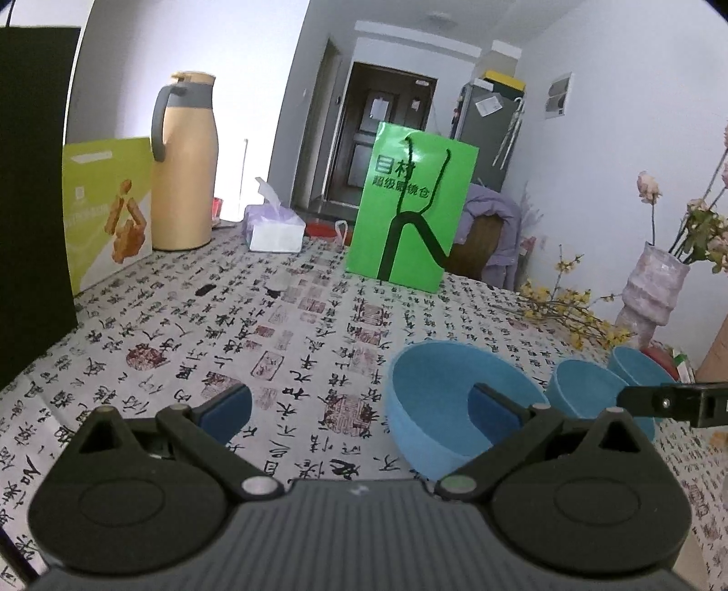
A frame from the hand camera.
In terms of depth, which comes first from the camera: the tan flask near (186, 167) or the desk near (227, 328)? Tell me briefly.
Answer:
The desk, by the look of it.
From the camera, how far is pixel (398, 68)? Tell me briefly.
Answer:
I'd say 161.0 in.
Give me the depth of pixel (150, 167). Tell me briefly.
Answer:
About 17.7 in from the camera.
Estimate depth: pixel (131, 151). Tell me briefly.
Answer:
Maybe 15.5 in.
